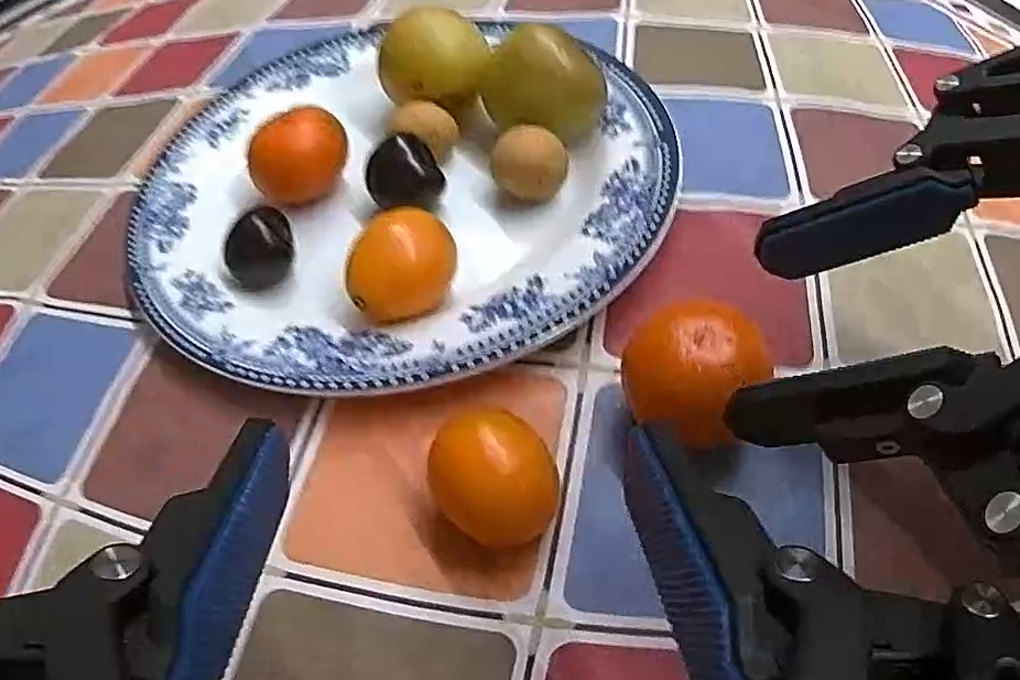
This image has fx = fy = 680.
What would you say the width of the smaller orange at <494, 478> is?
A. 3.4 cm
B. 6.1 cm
A
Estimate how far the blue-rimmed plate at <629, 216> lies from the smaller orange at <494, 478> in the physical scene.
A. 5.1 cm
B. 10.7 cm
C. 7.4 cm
B
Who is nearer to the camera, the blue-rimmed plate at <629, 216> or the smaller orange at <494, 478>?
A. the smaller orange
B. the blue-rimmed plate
A
